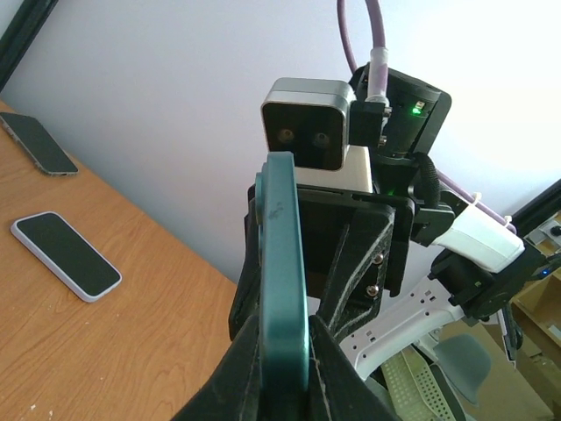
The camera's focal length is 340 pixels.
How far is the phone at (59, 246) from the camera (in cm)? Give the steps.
True size ≈ 15.2 cm
Edge pixels: (28, 216), (107, 292)
Size in the image = √((107 − 28)² + (292 − 216)²) = 110 px
Distance from the camera = focal length × true size / size in the image = 340 × 15.2 / 110 = 47.0 cm
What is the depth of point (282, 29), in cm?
64.6
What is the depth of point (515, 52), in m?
0.655
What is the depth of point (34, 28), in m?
0.628
